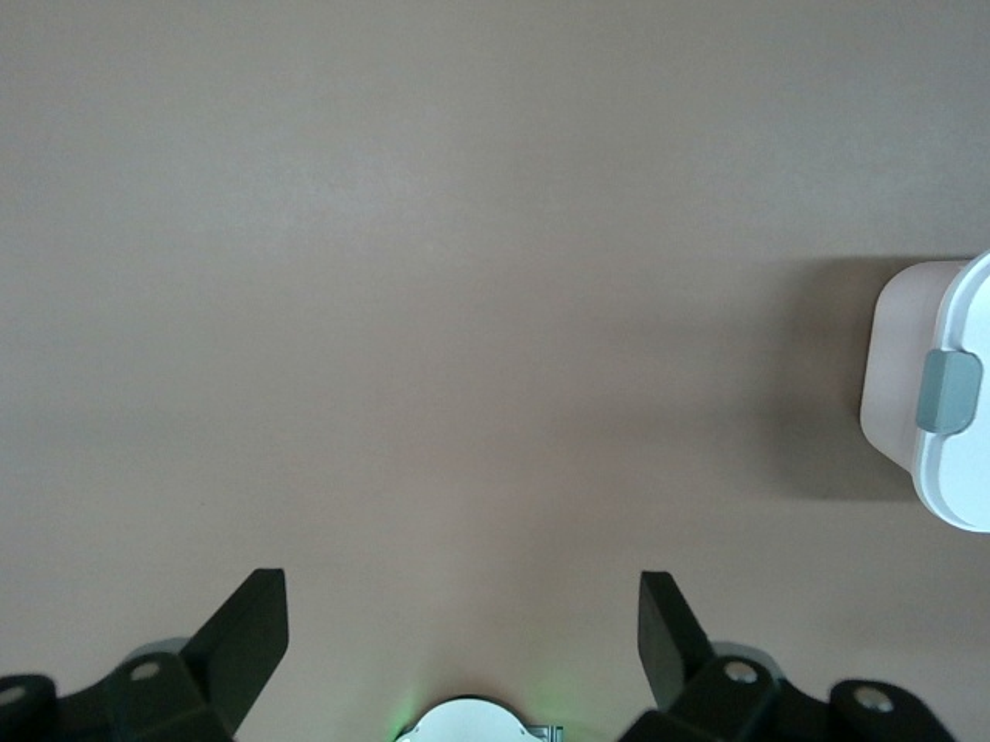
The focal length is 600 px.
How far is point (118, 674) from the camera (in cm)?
10.5
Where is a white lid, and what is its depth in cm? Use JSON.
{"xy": [953, 398], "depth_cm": 45.8}
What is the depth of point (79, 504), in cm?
67.2
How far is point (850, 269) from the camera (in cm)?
59.7
